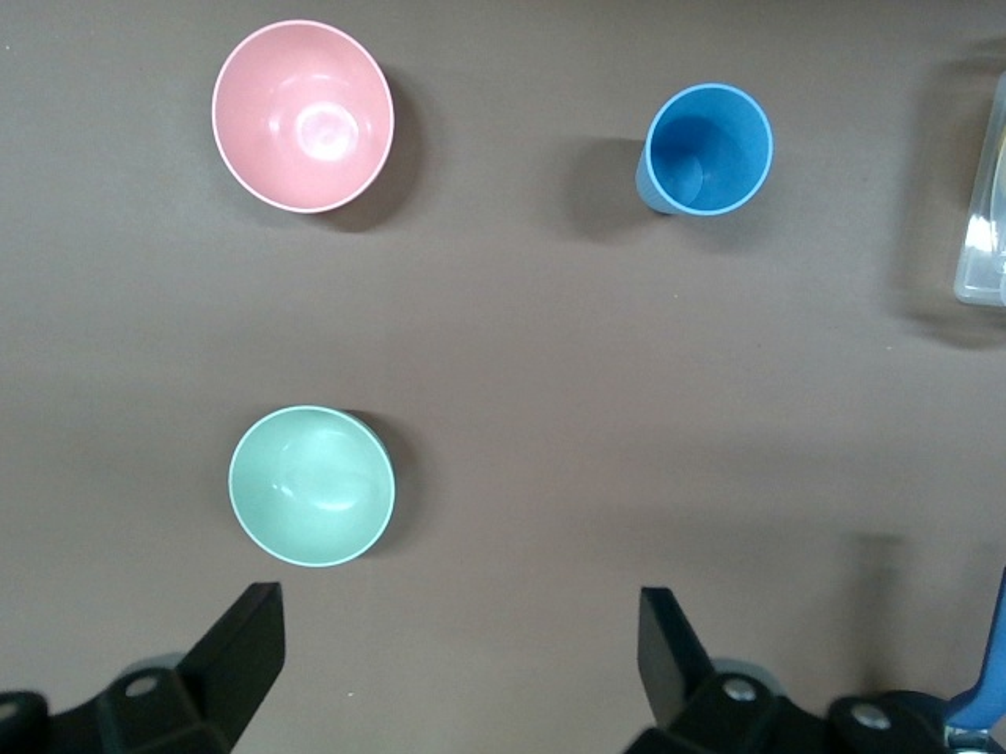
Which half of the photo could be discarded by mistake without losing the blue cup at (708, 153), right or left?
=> left
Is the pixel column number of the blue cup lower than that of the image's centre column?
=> no
